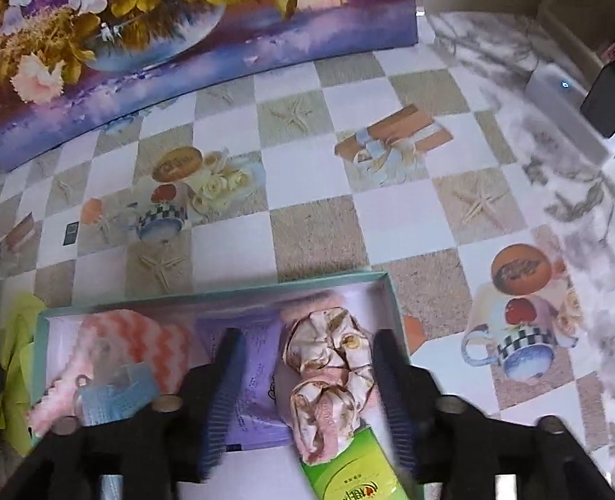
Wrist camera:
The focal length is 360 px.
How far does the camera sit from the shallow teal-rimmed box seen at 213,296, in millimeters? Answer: 232
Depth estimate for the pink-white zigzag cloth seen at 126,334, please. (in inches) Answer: 8.2
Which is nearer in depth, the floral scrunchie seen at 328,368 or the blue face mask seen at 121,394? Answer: blue face mask
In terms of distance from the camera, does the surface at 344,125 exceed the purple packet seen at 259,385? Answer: yes
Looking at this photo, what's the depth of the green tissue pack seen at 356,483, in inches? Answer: 6.7
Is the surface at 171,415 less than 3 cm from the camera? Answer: no
